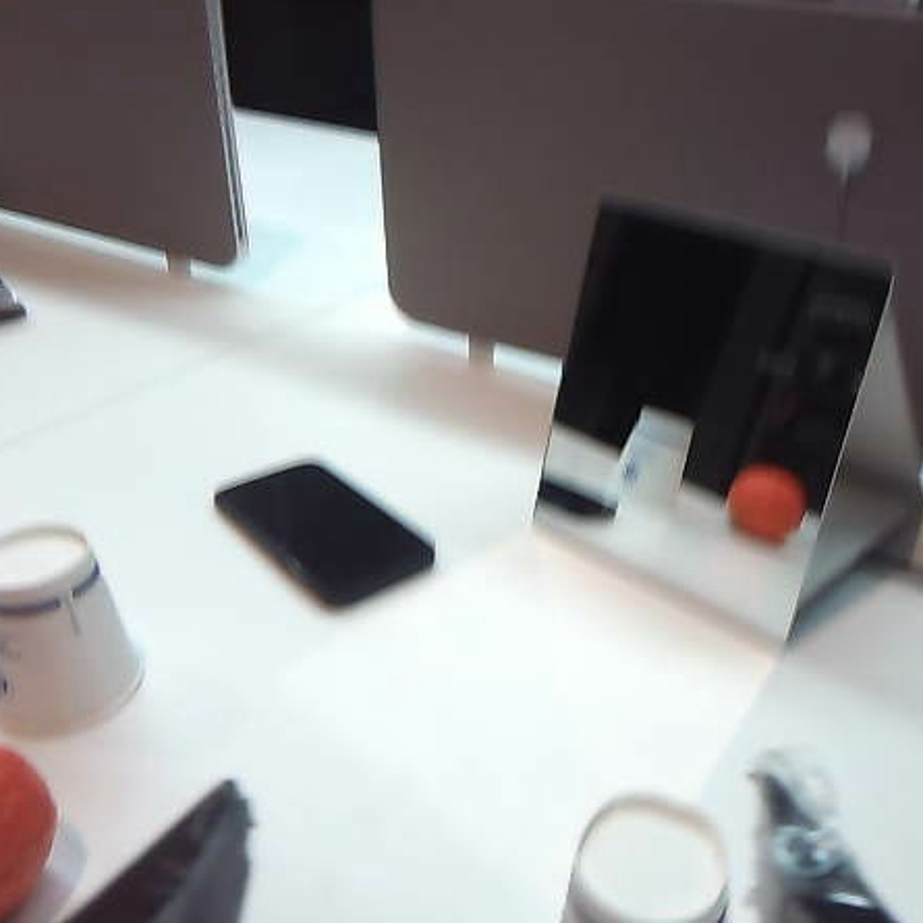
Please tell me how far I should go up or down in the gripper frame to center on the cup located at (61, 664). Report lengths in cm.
Down 25.7 centimeters.
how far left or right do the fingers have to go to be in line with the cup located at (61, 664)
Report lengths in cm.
Left 25.5 centimeters.
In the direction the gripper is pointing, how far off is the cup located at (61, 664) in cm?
About 26.1 centimeters.
